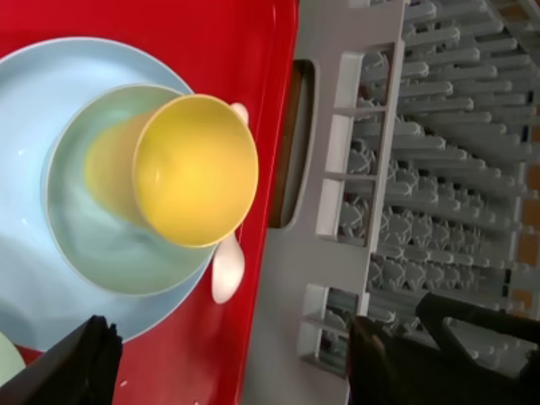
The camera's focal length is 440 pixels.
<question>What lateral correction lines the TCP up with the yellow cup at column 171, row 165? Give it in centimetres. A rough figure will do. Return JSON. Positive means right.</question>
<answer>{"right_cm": -4}</answer>
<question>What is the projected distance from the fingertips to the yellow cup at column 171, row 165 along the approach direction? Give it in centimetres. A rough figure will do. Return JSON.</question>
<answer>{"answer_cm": 19}</answer>
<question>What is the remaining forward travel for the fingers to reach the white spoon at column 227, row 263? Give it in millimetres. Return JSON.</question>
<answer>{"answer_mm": 207}</answer>
